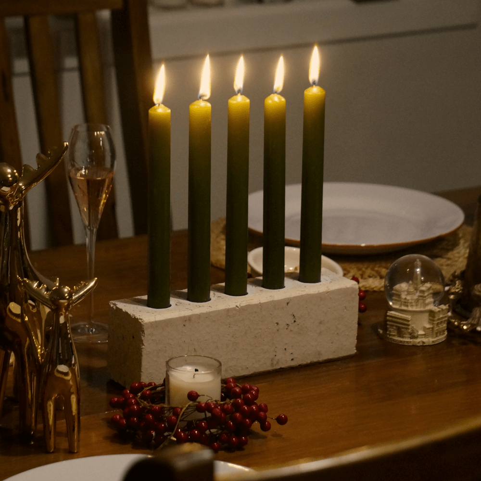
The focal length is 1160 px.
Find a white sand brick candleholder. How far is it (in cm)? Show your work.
Location: (236, 328)
Edges: (109, 343), (356, 314)
Apparent size = sqrt((356 - 109)**2 + (343 - 314)**2) = 249 px
Real size ~ 24.0 cm
Distance = focal length * real size / apparent size = 1160 * 24.0 / 249 = 111.8 cm
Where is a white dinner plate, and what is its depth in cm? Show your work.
Location: (367, 217)
Edges: (248, 214), (463, 220)
Apparent size = sqrt((463 - 248)**2 + (220 - 214)**2) = 215 px
Real size ~ 29.2 cm
Distance = focal length * real size / apparent size = 1160 * 29.2 / 215 = 157.5 cm
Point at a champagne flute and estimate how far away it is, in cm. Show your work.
Location: (90, 202)
Edges: (90, 123), (90, 341)
Apparent size = 341 - 123 = 218 px
Real size ~ 23.8 cm
Distance = focal length * real size / apparent size = 1160 * 23.8 / 218 = 126.6 cm
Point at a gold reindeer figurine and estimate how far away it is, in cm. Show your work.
Location: (60, 360)
Edges: (57, 280), (70, 451)
Apparent size = sqrt((70 - 57)**2 + (451 - 280)**2) = 171 px
Real size ~ 14.3 cm
Distance = focal length * real size / apparent size = 1160 * 14.3 / 171 = 97.0 cm
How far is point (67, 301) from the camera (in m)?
0.950
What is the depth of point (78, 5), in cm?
178.3
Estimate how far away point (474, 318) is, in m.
1.227
